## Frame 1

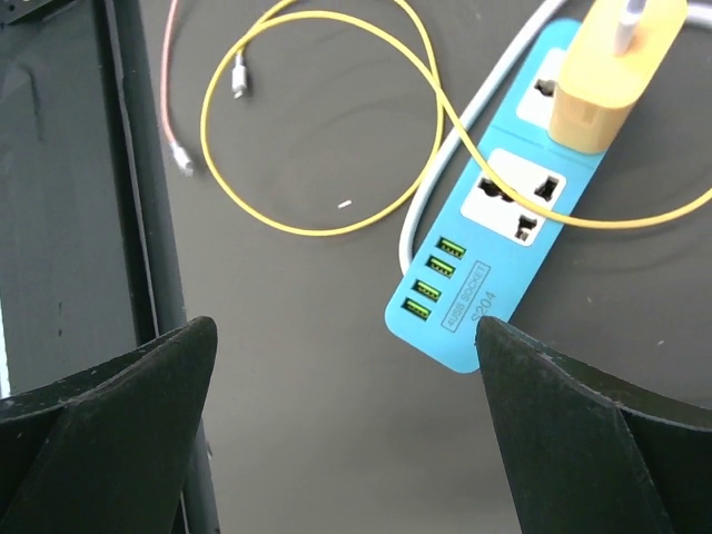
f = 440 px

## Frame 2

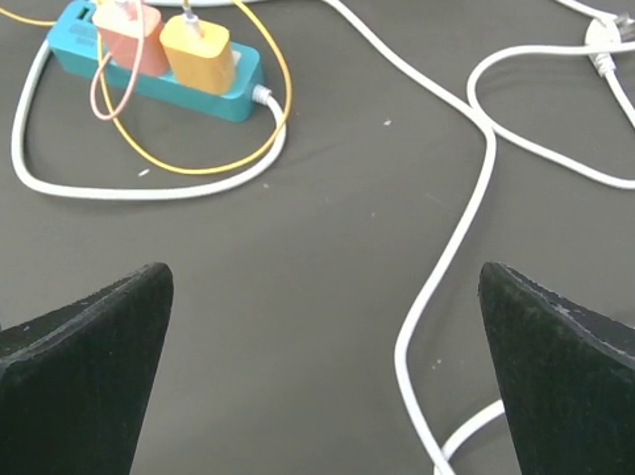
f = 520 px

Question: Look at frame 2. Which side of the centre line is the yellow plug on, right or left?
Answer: left

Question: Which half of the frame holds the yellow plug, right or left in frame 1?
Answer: right

